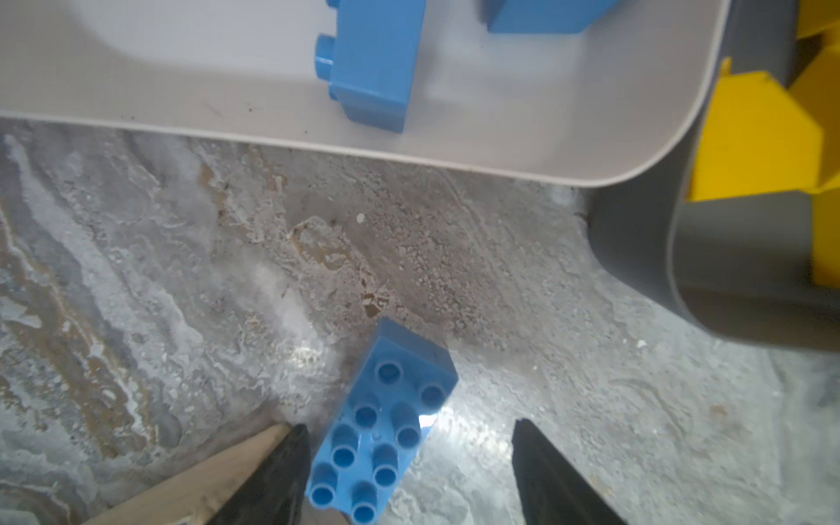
[request] Where does the white tray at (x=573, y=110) sit laterally compared with the fingertips?
[reply] 2.2 inches right.
[request] The blue brick at (x=567, y=17) within 11 inches of the fingers' ends? Answer yes or no.
[reply] yes
[request] Gripper needs to face the blue lego at (x=407, y=378). What's the shift across and up/down?
[reply] 0.0 inches left and 0.5 inches up should do it.
[request] Should the arm shift up or down, in the image from its camera, to be aimed at the white tray?
[reply] Shift up, then it points at the white tray.
